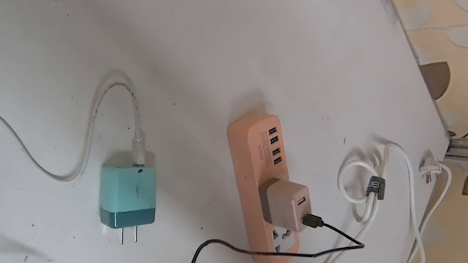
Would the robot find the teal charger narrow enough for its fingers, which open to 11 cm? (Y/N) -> Y
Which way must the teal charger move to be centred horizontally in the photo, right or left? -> right
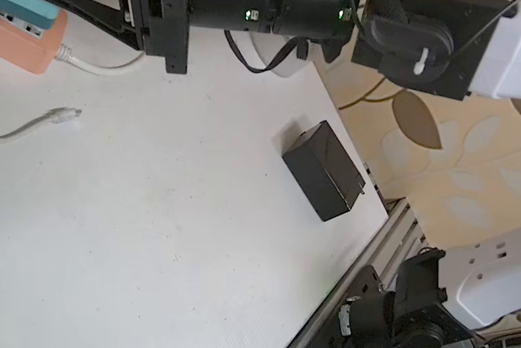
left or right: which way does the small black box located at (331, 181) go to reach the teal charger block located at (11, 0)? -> left
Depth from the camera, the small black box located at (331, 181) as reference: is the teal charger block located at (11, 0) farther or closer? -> closer
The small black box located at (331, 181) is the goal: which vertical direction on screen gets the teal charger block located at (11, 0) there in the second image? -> down
